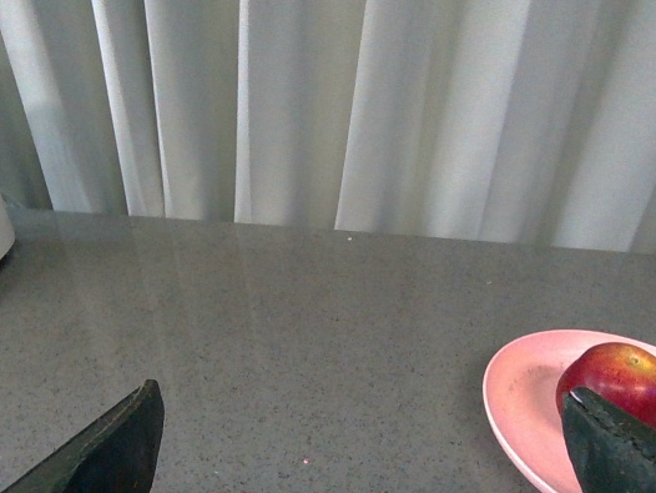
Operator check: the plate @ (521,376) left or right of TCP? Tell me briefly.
I'm going with right.
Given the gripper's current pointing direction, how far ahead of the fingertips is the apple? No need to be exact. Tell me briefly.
Something like 215 millimeters.
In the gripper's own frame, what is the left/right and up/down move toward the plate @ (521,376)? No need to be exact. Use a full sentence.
The gripper should go 185 millimeters to the right and 222 millimeters down.
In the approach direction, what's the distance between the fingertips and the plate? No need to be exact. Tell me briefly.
281 millimeters in the pointing direction.
